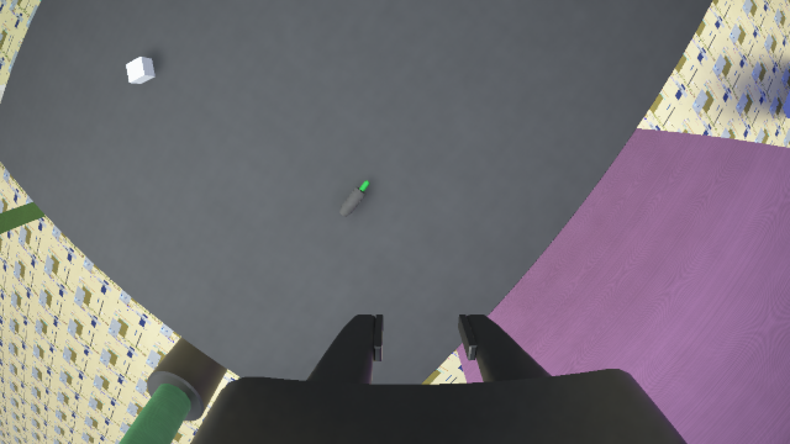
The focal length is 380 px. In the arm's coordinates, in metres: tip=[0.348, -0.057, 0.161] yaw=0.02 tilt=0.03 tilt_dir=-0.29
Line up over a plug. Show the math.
Plug: at (353, 199)
Where the gripper would land: (395, 187)
Error right in the image ≈ -0.039 m
Error up in the image ≈ -0.009 m
Image right, in the arm's axes = (cos(yaw), sin(yaw)) = (cos(0.02), sin(0.02)) = (1.000, 0.020)
Image up, in the arm's axes = (-sin(yaw), cos(yaw)) = (-0.020, 1.000)
Move = error right * image right + error up * image up = -0.039 * (1.000, 0.020) + (-0.009) * (-0.020, 1.000) = (-0.039, -0.010) m
Target = tip + move = (0.348, -0.057) + (-0.039, -0.010) = (0.309, -0.067) m
Length of the move = sqrt((-0.039)^2 + (-0.010)^2) = 0.040 m
Lined up before the move (within 0.02 m)? 0.040 >= 0.02, so no
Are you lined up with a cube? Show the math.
Cube: at (140, 70)
Where the gripper would land: (395, 187)
Error right in the image ≈ -0.262 m
Error up in the image ≈ 0.128 m
Image right, in the arm's axes = (cos(yaw), sin(yaw)) = (cos(0.02), sin(0.02)) = (1.000, 0.020)
Image up, in the arm's axes = (-sin(yaw), cos(yaw)) = (-0.020, 1.000)
Move = error right * image right + error up * image up = -0.262 * (1.000, 0.020) + 0.128 * (-0.020, 1.000) = (-0.265, 0.123) m
Target = tip + move = (0.348, -0.057) + (-0.265, 0.123) = (0.083, 0.066) m
Length of the move = sqrt((-0.265)^2 + 0.123^2) = 0.292 m
Lined up (within 0.02 m)? 0.292 >= 0.02, so no
